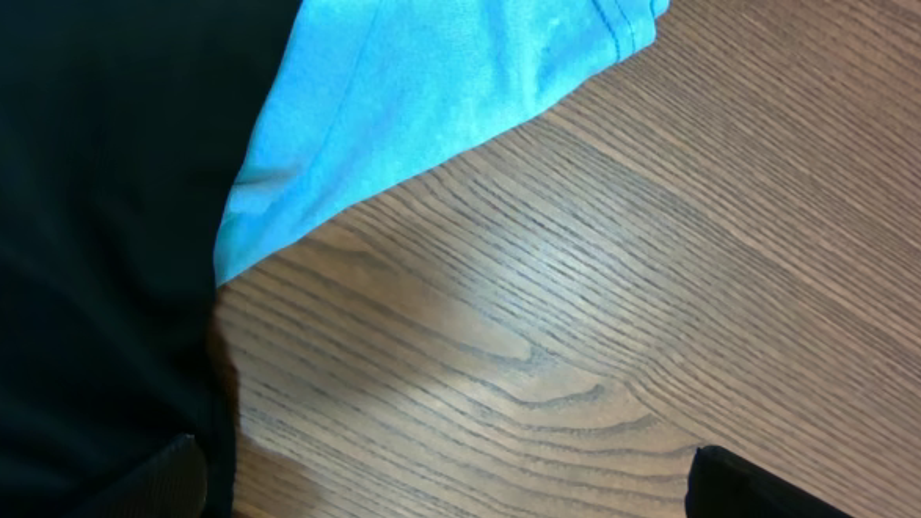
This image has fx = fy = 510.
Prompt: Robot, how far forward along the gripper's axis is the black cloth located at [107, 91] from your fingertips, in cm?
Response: Roughly 12.4 cm.

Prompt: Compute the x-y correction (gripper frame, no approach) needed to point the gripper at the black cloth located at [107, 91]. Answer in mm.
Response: The in-plane displacement from the gripper axis to the black cloth located at [107, 91] amounts to 123 mm left and 54 mm up.

